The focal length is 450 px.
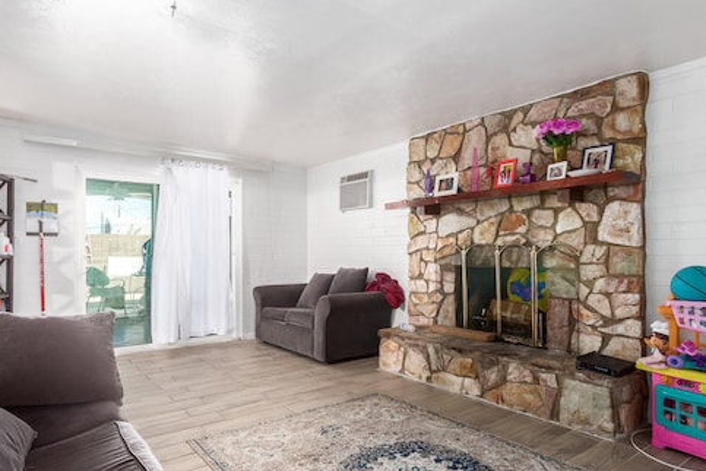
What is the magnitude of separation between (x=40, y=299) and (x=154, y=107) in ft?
7.40

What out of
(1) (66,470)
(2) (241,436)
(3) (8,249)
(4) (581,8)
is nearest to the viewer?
(1) (66,470)

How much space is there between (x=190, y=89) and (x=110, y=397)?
2248mm

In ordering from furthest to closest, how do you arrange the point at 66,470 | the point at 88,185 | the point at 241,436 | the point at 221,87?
the point at 88,185
the point at 221,87
the point at 241,436
the point at 66,470

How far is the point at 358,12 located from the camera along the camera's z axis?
227 cm

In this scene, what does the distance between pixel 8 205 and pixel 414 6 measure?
13.3 feet

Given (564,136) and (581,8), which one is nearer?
(581,8)

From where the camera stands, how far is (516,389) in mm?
3198

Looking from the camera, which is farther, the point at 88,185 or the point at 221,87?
the point at 88,185

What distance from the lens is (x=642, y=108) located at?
3.03 metres

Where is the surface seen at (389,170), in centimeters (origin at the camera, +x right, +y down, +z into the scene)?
(41, -73, 512)

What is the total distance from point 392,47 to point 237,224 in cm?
380

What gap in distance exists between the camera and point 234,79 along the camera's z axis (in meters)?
3.14

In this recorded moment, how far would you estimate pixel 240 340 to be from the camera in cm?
572

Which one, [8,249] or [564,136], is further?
[8,249]

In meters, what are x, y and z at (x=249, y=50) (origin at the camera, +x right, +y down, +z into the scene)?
(-0.62, -1.09, 2.68)

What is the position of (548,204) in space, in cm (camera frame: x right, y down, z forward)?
(151, -24, 356)

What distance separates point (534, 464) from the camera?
7.81 feet

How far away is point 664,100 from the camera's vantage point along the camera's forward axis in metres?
3.00

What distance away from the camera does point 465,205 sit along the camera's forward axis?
4.20 meters

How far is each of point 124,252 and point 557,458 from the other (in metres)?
5.27

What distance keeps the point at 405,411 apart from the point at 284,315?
2.27 m

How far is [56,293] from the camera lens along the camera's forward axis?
4457 millimetres
